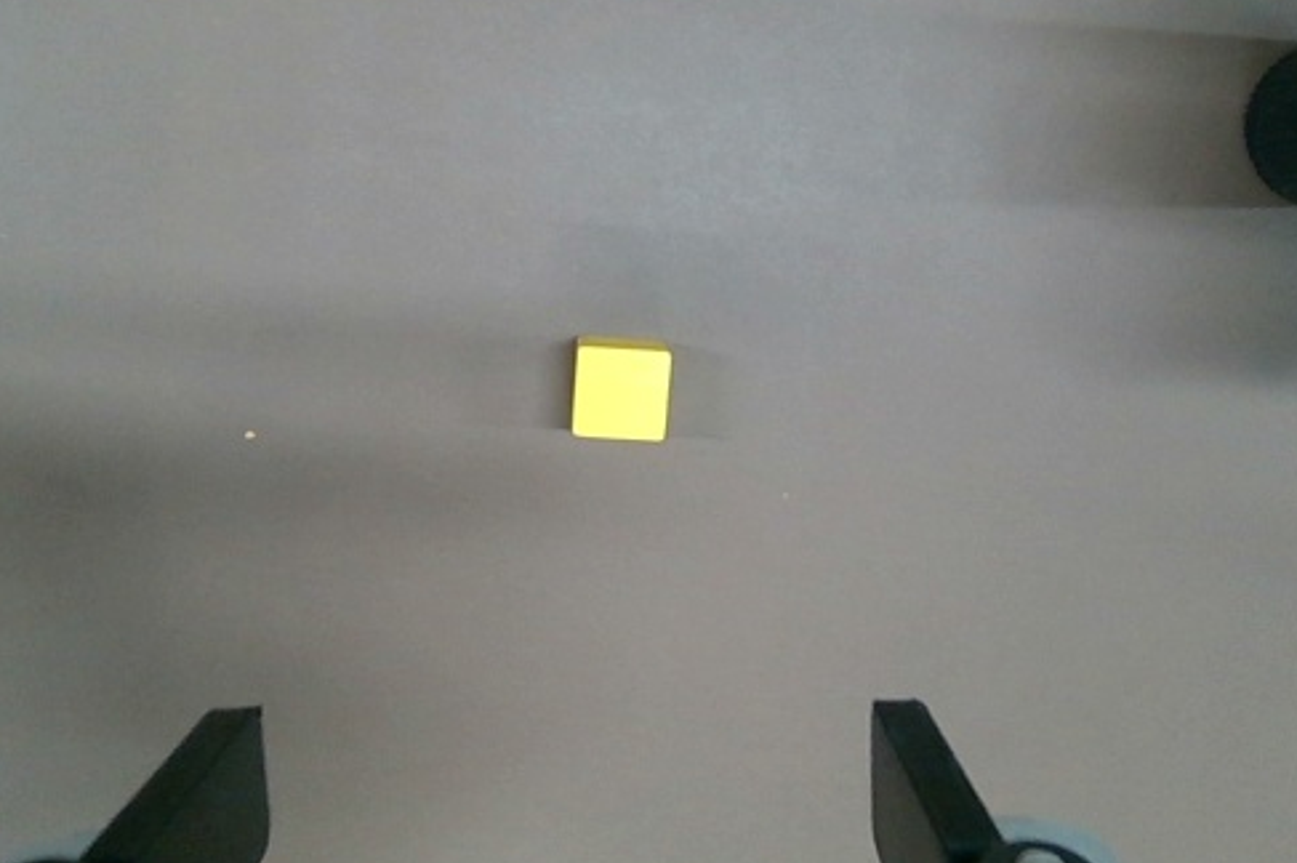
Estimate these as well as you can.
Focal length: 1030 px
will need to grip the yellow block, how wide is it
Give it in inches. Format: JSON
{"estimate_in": 2.0}

